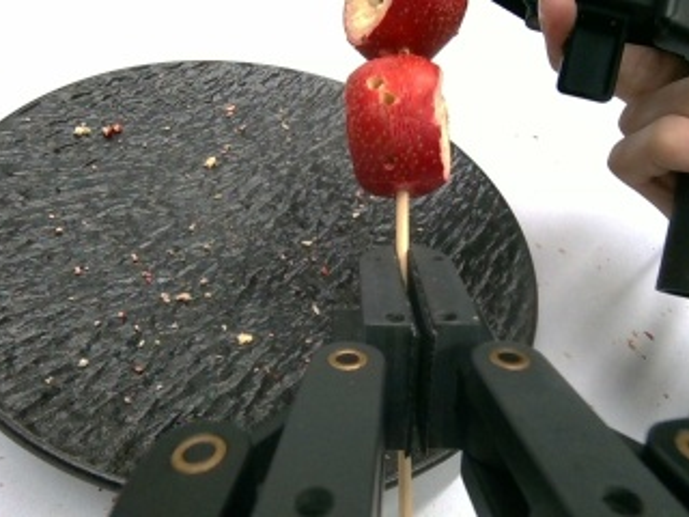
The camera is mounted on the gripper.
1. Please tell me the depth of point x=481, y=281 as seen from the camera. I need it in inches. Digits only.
7.2
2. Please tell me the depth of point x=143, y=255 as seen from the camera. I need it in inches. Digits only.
6.4
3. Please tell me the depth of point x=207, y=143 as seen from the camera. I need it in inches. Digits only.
8.2
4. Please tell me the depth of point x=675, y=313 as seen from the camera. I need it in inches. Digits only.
8.7
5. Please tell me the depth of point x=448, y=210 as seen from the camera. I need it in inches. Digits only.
8.2
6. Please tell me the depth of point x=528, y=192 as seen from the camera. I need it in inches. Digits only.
10.3
